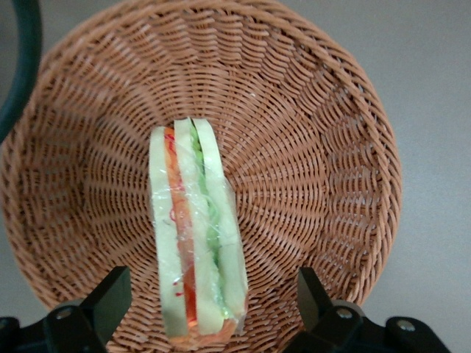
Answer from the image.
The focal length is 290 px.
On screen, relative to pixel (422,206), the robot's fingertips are lower.
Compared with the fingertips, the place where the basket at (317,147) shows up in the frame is higher.
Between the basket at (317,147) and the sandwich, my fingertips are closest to the sandwich.
